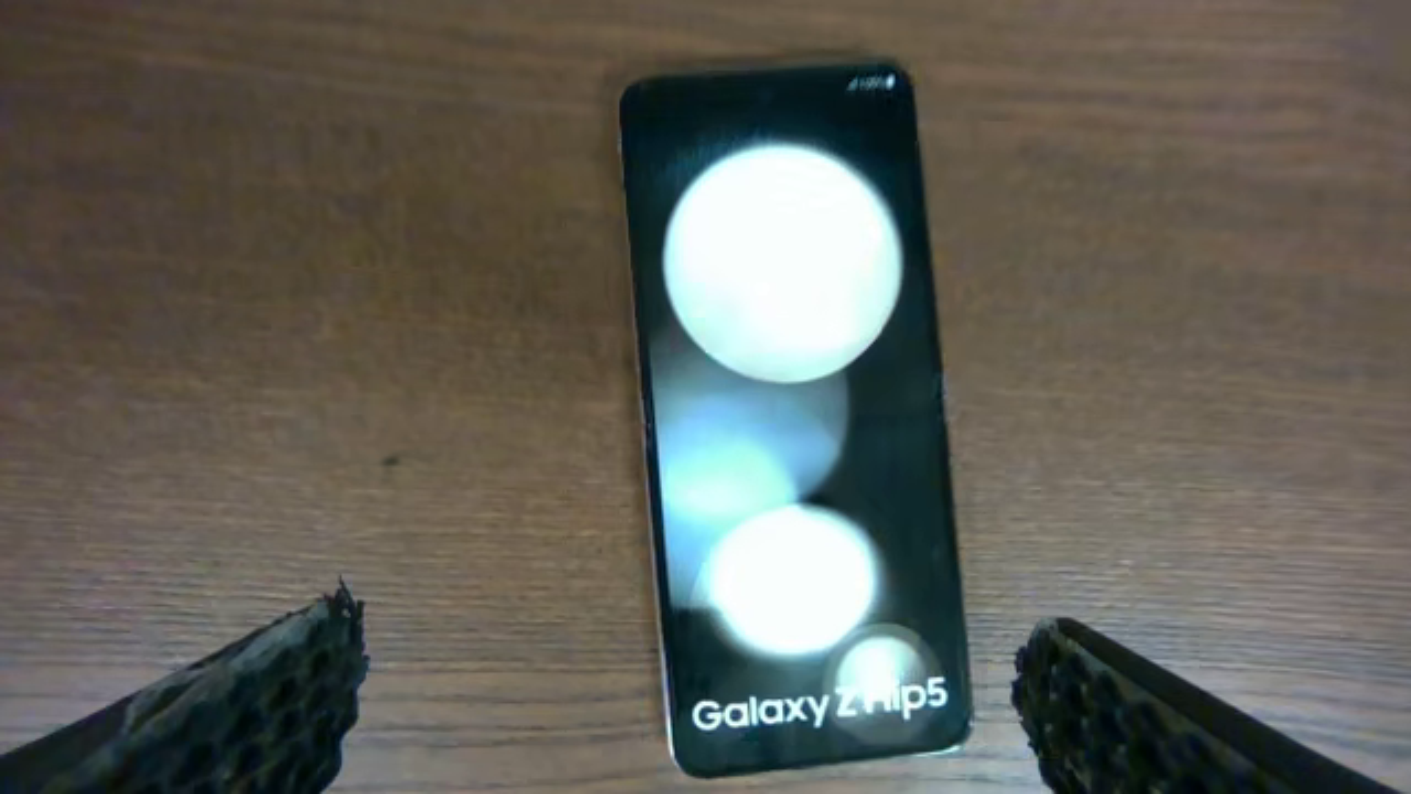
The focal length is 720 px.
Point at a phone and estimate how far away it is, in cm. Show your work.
Pixel: (816, 662)
Opposite edges: (645, 430), (942, 404)
Apparent size = sqrt((942 - 645)^2 + (430 - 404)^2) = 298 px
Real size: about 7.2 cm
Depth = focal length * real size / apparent size = 720 * 7.2 / 298 = 17.4 cm
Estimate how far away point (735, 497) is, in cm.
17.1
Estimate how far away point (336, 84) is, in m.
0.177
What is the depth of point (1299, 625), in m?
0.178
